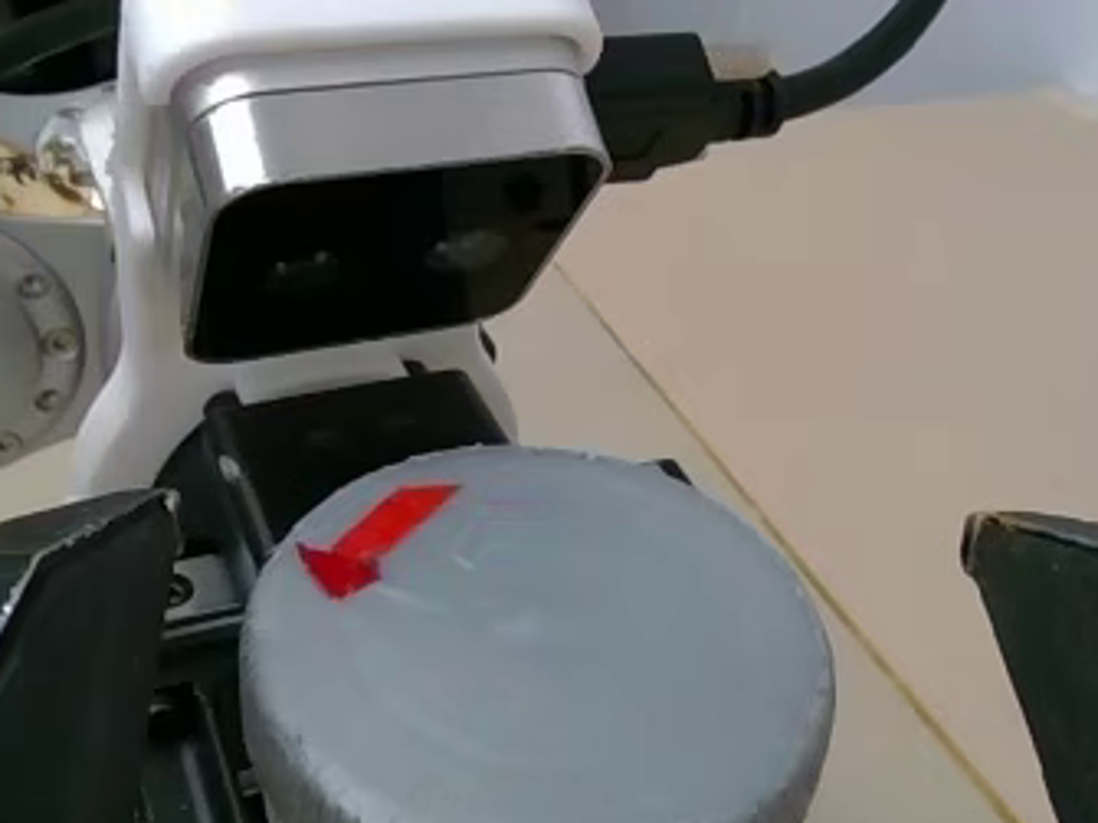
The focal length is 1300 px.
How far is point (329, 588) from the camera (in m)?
0.101
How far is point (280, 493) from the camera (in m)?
0.145
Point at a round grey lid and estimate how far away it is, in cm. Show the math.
Location: (549, 634)
Endpoints: (244, 698), (830, 698)
Apparent size = 830 - 244 = 586 px
Actual size ≈ 4.3 cm
Depth = focal length · actual size / apparent size = 1300 · 4.3 / 586 = 9.5 cm
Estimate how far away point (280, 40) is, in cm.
11.8
